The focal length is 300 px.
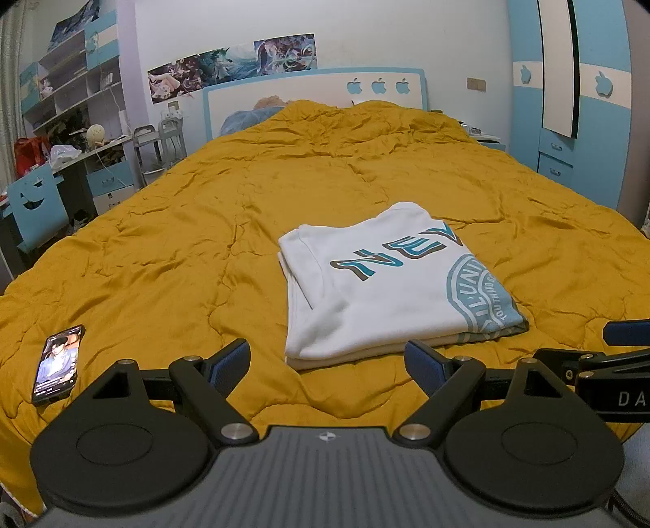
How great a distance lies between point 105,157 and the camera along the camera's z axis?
1.612 m

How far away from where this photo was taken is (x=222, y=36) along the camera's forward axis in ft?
5.113

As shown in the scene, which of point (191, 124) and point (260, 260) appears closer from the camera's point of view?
point (260, 260)

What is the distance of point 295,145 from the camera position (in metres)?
1.347

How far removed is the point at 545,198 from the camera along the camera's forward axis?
0.581 meters

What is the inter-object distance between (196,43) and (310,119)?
3.902ft

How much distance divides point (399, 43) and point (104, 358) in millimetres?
2291

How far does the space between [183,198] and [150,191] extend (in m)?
0.200

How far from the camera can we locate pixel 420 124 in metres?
1.416

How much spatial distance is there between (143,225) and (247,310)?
0.470 meters

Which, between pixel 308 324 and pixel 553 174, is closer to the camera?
pixel 308 324

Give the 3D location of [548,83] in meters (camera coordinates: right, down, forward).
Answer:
(1.453, -1.236, 1.273)

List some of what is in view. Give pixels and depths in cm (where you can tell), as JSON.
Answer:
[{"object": "mustard-yellow quilt", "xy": [203, 228], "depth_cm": 59.1}, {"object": "blue wardrobe", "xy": [577, 102]}, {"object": "white T-shirt", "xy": [382, 284], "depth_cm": 31.0}, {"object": "phone", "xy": [59, 364]}]

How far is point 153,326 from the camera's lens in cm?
31.0

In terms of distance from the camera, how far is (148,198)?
0.835 metres

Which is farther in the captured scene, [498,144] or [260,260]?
[498,144]

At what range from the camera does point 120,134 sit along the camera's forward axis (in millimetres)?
1694

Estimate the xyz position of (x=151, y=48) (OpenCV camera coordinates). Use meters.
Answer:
(-1.345, -1.703, 1.528)
